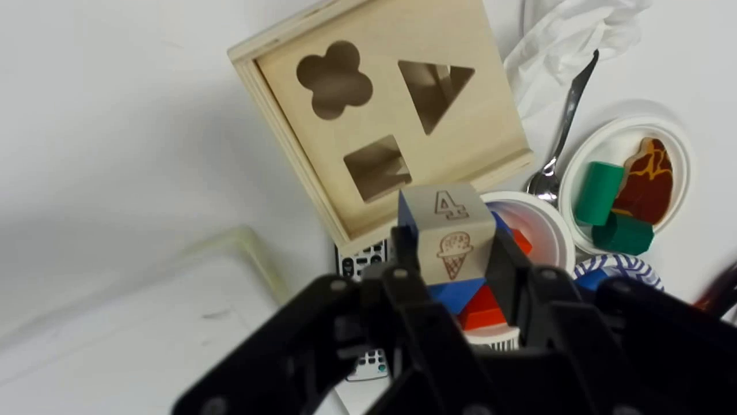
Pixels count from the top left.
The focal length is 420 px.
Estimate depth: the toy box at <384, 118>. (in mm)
265 mm.
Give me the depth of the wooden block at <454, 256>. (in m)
0.158 m.
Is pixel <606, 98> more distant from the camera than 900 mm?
No.
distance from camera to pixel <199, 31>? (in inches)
13.8 in.
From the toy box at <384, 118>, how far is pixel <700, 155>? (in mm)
390 mm.
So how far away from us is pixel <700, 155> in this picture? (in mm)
451 mm.
